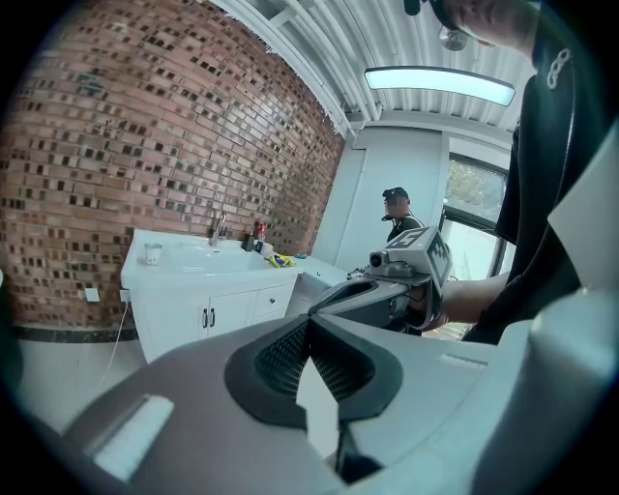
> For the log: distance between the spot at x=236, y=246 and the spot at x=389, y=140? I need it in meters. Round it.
Approx. 2.3m
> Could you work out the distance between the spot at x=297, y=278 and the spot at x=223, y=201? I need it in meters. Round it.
Approx. 0.8m
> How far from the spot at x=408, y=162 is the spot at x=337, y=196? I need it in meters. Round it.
Approx. 1.0m
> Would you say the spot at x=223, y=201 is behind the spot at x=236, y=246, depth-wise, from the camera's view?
No
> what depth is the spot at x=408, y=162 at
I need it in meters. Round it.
Approx. 1.5m
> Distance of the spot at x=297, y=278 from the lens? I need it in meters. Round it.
Approx. 1.2m
